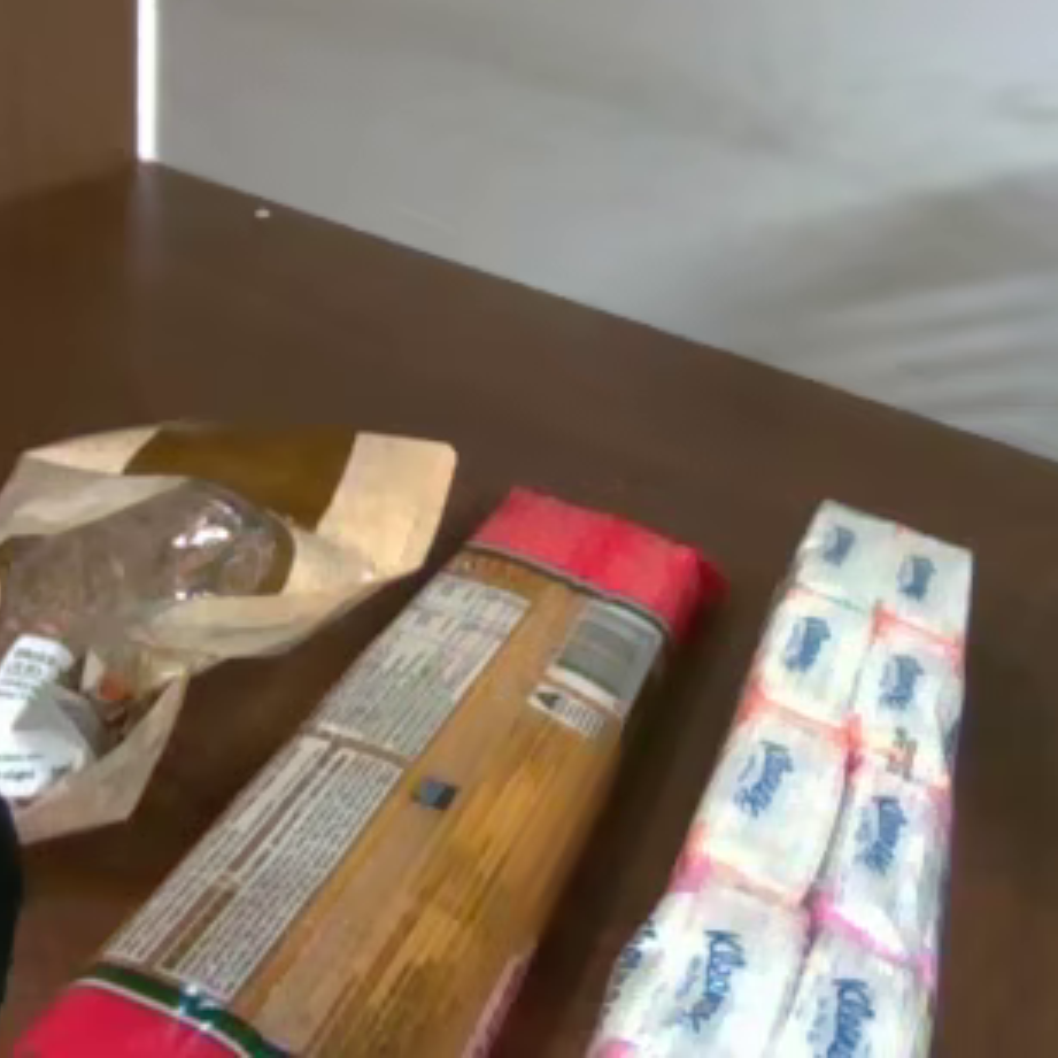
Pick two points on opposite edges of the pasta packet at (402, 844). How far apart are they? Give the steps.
Actual size ≈ 8.3 cm
Edges: (286, 742), (531, 959)
Apparent size = √((531 - 286)² + (959 - 742)²) = 327 px
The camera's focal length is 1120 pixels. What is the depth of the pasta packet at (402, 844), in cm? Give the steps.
Depth = focal length · actual size / apparent size = 1120 · 8.3 / 327 = 28.4 cm
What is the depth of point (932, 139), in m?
0.57
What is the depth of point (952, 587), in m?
0.33
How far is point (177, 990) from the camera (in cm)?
22.2
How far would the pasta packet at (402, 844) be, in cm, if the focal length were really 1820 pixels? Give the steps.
Depth = focal length · actual size / apparent size = 1820 · 8.3 / 327 = 46.2 cm
